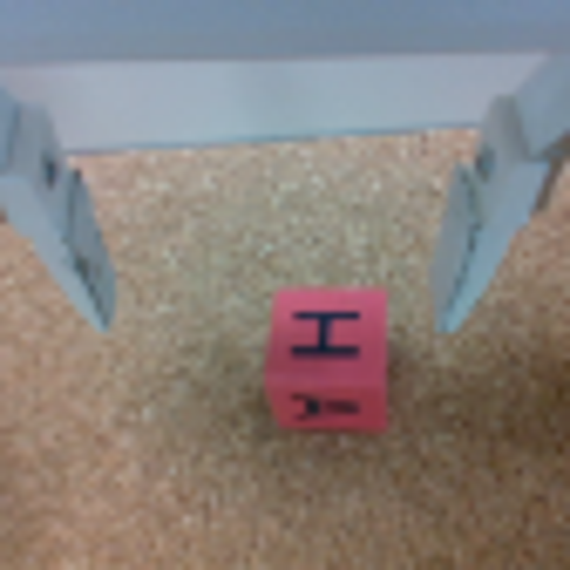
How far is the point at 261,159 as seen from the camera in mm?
312

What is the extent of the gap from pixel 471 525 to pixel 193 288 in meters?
0.131

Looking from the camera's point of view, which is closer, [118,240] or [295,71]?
[118,240]

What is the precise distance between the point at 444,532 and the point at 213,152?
186 millimetres

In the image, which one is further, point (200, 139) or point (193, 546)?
point (200, 139)

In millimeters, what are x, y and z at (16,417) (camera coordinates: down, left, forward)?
(46, 96, 252)

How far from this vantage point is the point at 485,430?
0.230m

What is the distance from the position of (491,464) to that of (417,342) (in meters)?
0.049

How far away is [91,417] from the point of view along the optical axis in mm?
249

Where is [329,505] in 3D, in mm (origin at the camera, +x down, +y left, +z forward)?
(68, -12, 222)

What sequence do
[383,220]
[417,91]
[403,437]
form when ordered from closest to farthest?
[403,437] < [383,220] < [417,91]

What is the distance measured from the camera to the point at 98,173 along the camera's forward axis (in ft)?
1.048

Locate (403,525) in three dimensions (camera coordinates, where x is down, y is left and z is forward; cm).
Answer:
(7.2, -3.4, 21.6)

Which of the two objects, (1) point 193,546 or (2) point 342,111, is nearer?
(1) point 193,546

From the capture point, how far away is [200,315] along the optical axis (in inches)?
10.59

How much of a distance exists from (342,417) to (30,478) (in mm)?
106

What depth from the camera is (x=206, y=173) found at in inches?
12.25

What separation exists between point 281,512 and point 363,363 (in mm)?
55

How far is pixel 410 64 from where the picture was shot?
31.0 centimetres

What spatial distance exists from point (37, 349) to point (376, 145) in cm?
16.2

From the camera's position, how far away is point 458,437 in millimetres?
230

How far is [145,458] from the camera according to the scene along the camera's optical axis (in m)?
0.238

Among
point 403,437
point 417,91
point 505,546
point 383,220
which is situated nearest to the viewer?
point 505,546
